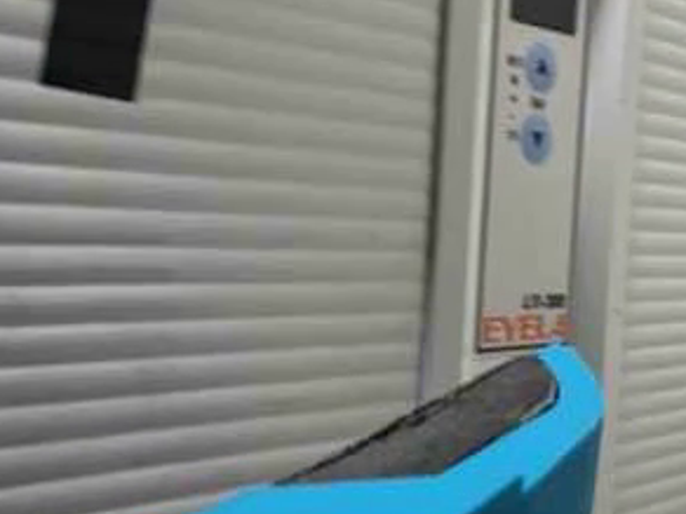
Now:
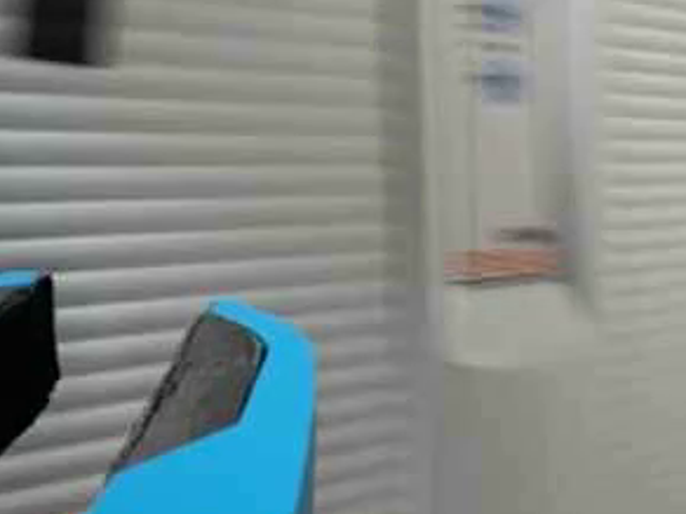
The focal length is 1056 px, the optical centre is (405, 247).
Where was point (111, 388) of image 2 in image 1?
[113, 452]
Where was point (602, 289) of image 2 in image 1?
[616, 362]
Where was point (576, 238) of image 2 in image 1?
[588, 307]
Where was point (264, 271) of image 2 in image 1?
[284, 329]
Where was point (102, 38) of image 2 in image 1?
[136, 68]
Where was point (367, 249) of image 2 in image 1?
[391, 311]
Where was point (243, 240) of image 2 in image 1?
[265, 295]
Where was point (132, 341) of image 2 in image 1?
[140, 401]
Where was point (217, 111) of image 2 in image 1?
[250, 154]
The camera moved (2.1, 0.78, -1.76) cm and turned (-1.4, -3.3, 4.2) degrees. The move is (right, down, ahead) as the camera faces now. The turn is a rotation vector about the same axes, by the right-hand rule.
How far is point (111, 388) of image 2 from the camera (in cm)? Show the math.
In image 1: (113, 452)
Lens distortion: small
With the camera's turn undone = (113, 452) rotated by (1.4, 3.3, -4.2) degrees = (193, 441)
Parallax in x = 193 − 111 = 82 px
Pixels from centre = 193 − 405 = -212 px
Depth = (focal length × move right − pixels from centre × move ahead) / parallax = (1056 × 2.1 − (-212) × (-1.76)) / 82 = (2217.6 − 373.12) / 82 = 1844.48 / 82 = 22.5 cm
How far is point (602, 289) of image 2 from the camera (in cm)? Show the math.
In image 1: (616, 362)
Lens distortion: small
With the camera's turn undone = (616, 362) rotated by (1.4, 3.3, -4.2) degrees = (687, 319)
Parallax in x = 687 − 602 = 85 px
Pixels from centre = 687 − 405 = 282 px
Depth = (focal length × move right − pixels from centre × move ahead) / parallax = (1056 × 2.1 − 282 × (-1.76)) / 85 = (2217.6 − (-496.32)) / 85 = 2713.92 / 85 = 31.9 cm
